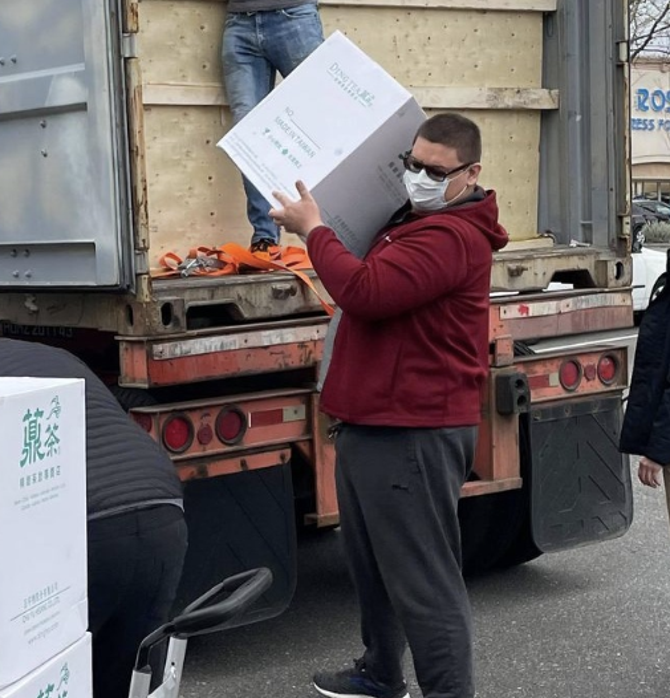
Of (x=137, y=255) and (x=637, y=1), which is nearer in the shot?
(x=137, y=255)

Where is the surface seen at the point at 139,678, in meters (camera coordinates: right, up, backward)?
(-0.35, -0.59, -2.67)

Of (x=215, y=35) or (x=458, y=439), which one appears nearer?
(x=458, y=439)

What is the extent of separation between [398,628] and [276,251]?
133cm

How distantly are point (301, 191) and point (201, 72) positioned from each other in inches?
44.1

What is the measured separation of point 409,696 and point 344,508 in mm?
759

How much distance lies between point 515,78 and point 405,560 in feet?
8.06

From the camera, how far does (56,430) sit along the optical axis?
8.53 ft

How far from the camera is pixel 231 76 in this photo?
5.12 meters

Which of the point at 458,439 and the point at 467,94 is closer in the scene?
the point at 458,439

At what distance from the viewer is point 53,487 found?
8.50 ft

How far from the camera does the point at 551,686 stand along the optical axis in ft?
16.2

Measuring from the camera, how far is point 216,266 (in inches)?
195

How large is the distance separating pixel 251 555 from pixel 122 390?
68 centimetres

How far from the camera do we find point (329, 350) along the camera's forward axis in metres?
4.73

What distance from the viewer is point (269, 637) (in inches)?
216

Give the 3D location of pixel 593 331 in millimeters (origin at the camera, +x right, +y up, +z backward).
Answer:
(985, 72, -5765)

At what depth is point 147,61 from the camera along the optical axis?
197 inches

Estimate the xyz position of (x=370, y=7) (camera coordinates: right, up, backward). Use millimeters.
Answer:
(137, 1295, -5578)

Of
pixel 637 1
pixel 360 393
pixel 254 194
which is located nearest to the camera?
pixel 360 393

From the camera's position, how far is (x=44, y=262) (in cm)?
468

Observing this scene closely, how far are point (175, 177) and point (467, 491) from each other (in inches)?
60.6

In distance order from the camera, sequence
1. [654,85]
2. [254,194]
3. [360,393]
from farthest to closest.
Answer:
[654,85] > [254,194] > [360,393]
